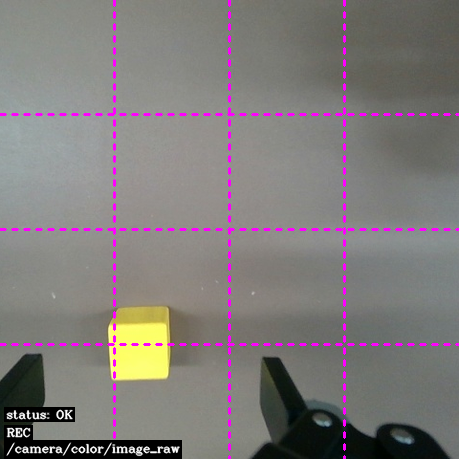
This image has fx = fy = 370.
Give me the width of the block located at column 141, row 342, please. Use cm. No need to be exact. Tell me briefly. The block located at column 141, row 342: about 5 cm.
